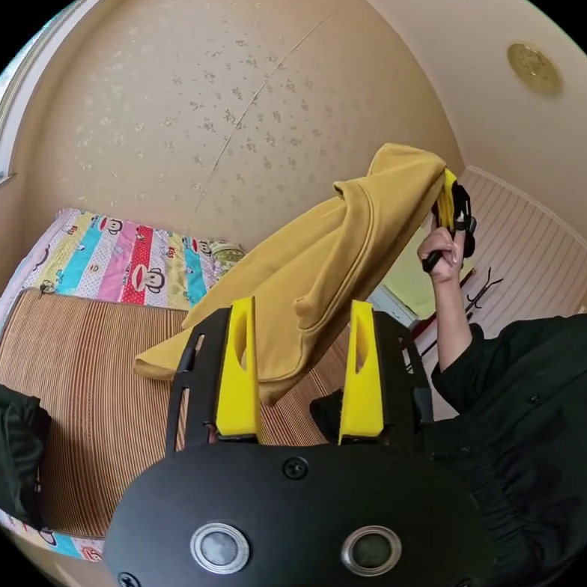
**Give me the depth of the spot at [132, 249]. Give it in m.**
1.203 m.

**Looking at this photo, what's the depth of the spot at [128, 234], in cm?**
128.7 cm.

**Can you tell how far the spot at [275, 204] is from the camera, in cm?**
194.8 cm.

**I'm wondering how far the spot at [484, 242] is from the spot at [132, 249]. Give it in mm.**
4152 mm.

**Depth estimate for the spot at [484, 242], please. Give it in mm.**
2324 mm.

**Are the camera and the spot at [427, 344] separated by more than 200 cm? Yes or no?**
Yes.

